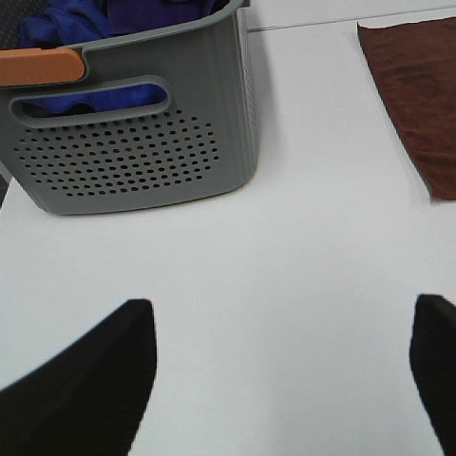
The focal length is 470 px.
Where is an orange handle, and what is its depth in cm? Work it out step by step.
Pixel: (15, 66)
Edges: (30, 48), (32, 83)
Size in the image = sqrt((32 - 30)^2 + (83 - 48)^2) = 35 px
True size: about 2.3 cm
Distance = focal length * true size / size in the image = 470 * 2.3 / 35 = 30.9 cm
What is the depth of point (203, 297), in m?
0.405
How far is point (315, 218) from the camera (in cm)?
45.2
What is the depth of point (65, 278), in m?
0.428
